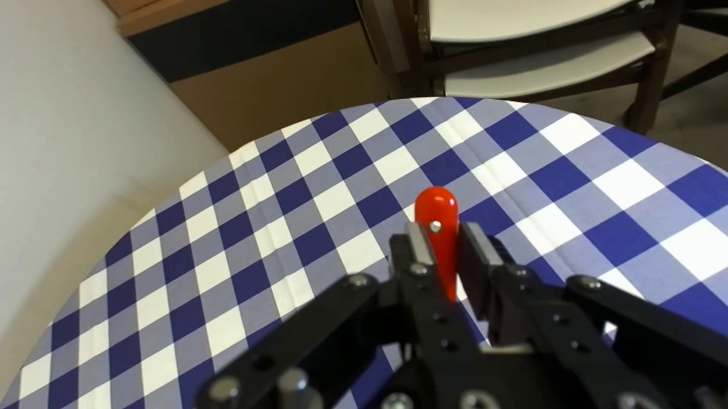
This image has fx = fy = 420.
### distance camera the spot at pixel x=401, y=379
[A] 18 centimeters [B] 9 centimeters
B

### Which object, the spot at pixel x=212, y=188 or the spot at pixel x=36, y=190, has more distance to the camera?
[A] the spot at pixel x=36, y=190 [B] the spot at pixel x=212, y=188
A

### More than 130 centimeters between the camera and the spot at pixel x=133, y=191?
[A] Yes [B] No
B

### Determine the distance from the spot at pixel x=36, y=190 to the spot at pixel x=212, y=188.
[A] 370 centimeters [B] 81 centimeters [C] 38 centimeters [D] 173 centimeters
C

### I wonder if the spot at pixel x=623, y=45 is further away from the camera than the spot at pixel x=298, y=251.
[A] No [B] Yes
B

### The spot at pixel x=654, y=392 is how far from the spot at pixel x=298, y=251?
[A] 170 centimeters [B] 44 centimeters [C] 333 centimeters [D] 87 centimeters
B

